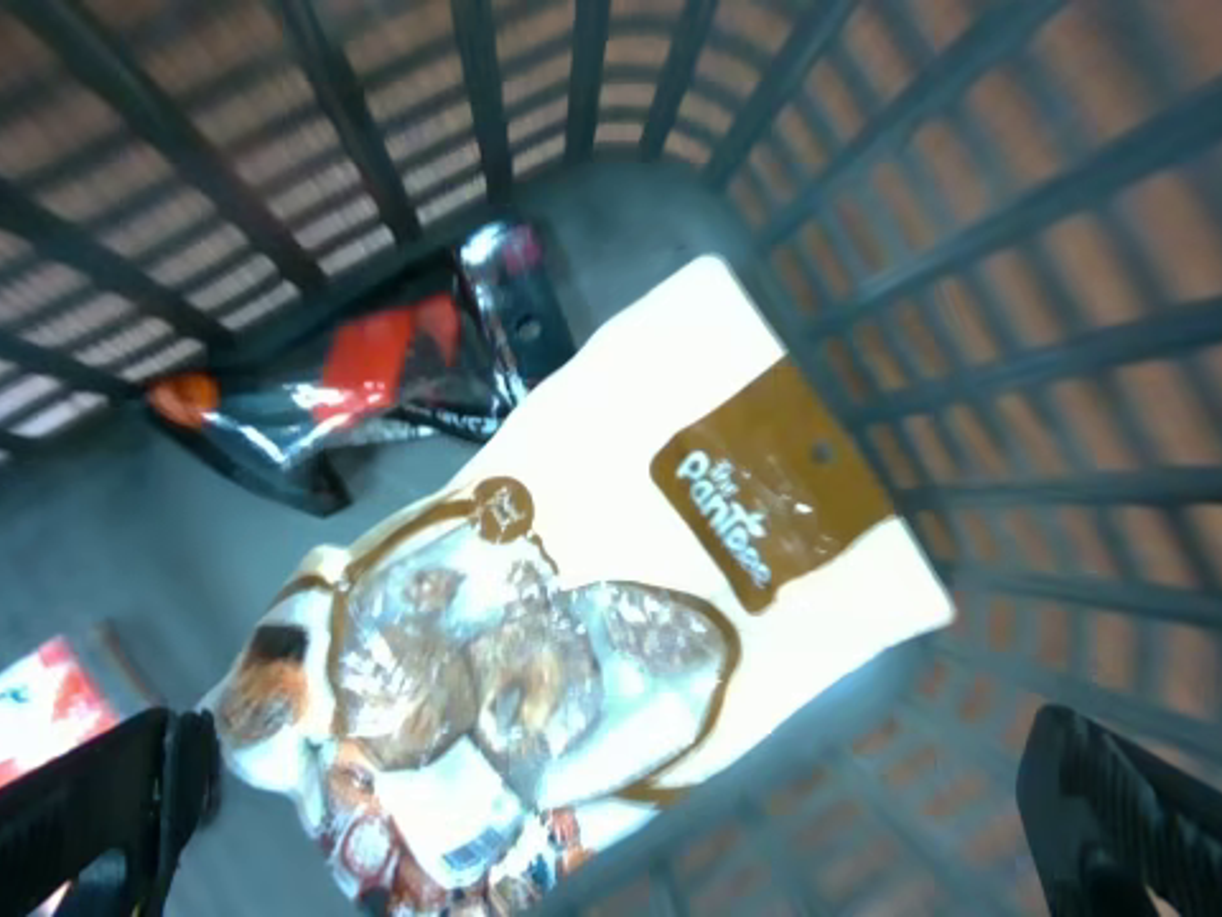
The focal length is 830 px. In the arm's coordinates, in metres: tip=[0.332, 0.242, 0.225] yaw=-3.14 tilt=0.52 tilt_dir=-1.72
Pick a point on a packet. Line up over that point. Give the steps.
Packet: pixel (571, 632)
Going straight down, the gripper lands at: (556, 590)
Error right in the image ≈ 0.005 m
Error up in the image ≈ -0.014 m
Image right, in the arm's axes = (cos(yaw), sin(yaw)) = (cos(-3.14), sin(-3.14)) = (-1.000, -0.002)
Image up, in the arm's axes = (-sin(yaw), cos(yaw)) = (0.002, -1.000)
Move = error right × image right + error up × image up = 0.005 × (-1.000, -0.002) + (-0.014) × (0.002, -1.000) = (-0.005, 0.014) m
New position = tip + move = (0.332, 0.242) + (-0.005, 0.014) = (0.327, 0.256) m
Length of the move = √((-0.005)² + 0.014²) = 0.015 m
Lined up to begin with (within 0.02 m)? 0.015 < 0.02, so yes
